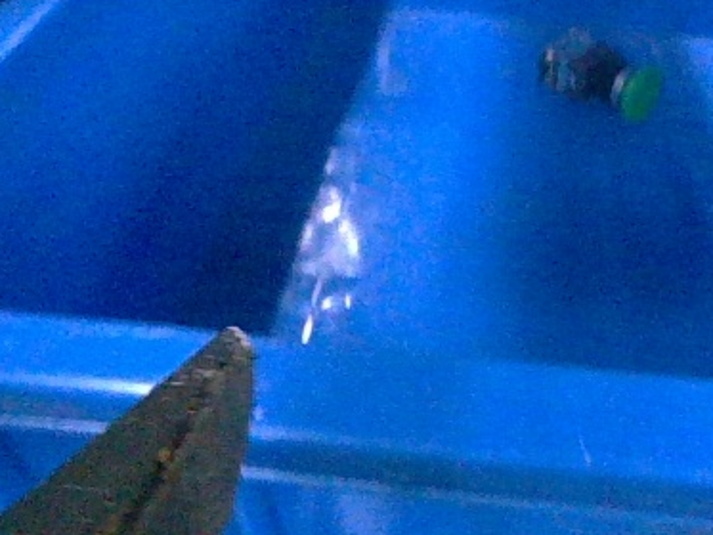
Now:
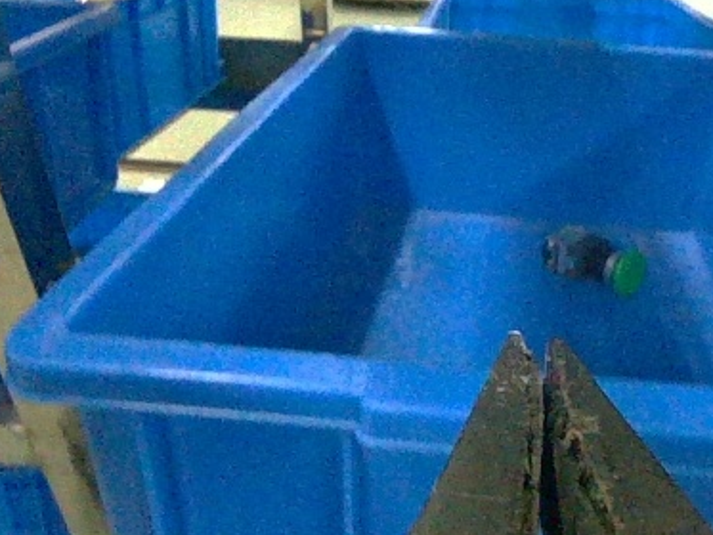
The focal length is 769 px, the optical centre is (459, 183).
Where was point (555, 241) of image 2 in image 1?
[554, 52]
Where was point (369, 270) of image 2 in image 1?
[333, 85]
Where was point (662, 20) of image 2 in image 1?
out of view
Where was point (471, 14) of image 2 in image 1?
out of view
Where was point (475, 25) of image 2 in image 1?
out of view
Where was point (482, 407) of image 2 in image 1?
on the gripper
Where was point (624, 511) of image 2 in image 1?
on the gripper
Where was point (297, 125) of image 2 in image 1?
out of view
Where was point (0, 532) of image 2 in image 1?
out of view
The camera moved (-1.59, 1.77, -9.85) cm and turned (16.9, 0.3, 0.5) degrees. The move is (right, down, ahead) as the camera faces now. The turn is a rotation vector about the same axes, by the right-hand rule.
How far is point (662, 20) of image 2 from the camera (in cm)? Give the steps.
Same point in image 1: out of view, so can't triangulate
Estimated depth ≈ 103.1 cm
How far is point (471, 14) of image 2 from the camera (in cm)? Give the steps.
Same point in image 1: out of view, so can't triangulate
Estimated depth ≈ 105.1 cm
